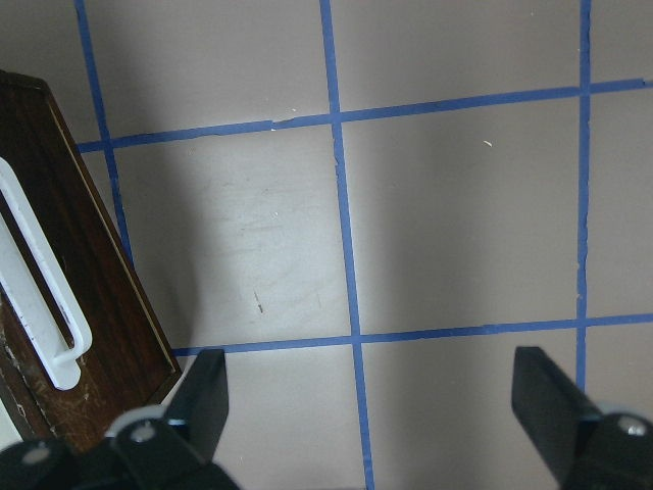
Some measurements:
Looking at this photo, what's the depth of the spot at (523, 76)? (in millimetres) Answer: 453 millimetres
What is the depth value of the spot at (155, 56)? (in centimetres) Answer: 46.6 centimetres
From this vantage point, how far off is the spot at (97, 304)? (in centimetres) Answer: 43.9 centimetres
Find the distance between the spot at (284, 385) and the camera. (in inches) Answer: 21.2 inches
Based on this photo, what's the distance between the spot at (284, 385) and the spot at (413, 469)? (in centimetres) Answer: 18.1 centimetres
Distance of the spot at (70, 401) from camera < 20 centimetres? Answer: no
